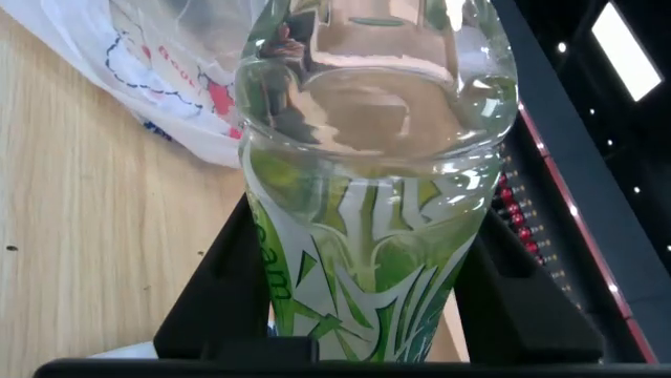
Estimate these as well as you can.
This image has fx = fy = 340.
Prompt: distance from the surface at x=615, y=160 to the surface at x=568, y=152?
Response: 0.305 meters.

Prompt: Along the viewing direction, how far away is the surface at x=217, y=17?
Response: 0.463 meters.

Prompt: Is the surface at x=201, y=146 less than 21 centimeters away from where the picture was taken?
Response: No.

